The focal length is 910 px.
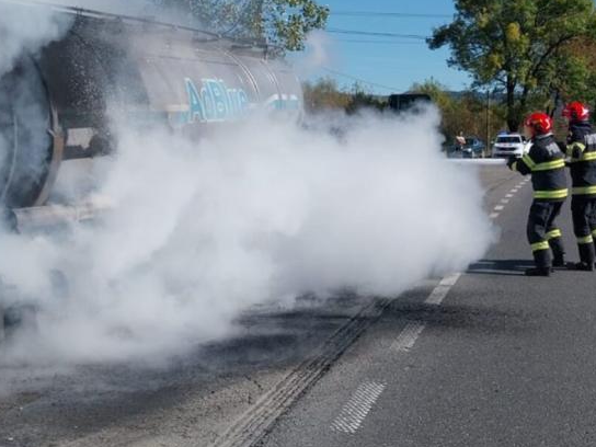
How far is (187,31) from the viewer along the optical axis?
8.55m

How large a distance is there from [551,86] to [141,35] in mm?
55990

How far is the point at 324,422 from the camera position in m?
4.65

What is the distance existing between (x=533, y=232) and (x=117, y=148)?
4.71 m

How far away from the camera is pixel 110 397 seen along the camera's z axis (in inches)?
195

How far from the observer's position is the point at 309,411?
483 cm

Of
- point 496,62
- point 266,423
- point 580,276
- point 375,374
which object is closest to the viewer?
point 266,423

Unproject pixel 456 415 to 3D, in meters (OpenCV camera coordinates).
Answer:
(0.83, 1.01, 4.77)

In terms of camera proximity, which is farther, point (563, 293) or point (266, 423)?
point (563, 293)

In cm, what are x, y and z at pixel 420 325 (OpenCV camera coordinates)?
(94, 79, 698)

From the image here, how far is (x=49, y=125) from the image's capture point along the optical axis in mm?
5717

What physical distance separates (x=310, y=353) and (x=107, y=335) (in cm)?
142

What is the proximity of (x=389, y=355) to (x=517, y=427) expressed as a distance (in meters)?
1.53

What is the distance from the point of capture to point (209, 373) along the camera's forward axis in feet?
18.0

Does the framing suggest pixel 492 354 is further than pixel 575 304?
No

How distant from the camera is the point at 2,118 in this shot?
5532mm

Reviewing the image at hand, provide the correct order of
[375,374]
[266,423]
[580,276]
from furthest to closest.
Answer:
[580,276], [375,374], [266,423]

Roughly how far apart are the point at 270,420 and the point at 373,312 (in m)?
2.93

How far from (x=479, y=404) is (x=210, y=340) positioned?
2093 mm

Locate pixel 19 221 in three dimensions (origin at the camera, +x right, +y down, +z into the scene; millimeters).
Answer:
(-1725, -10, 5583)

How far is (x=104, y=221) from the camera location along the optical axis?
6606 millimetres

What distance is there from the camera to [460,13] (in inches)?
2349

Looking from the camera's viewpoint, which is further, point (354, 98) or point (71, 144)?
point (354, 98)
